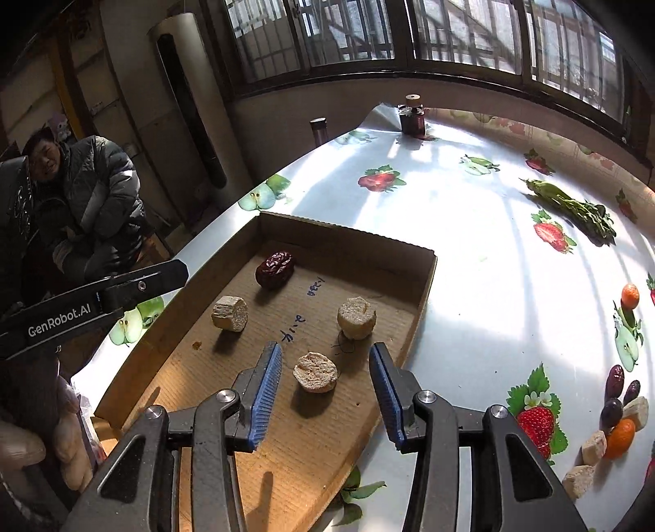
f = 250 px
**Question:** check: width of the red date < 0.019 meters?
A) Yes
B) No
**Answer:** B

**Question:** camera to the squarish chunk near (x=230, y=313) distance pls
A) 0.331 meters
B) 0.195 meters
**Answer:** B

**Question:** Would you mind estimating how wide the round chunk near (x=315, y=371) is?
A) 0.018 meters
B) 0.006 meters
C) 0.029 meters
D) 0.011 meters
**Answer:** C

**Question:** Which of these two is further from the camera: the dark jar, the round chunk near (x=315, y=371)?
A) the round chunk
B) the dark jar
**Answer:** B

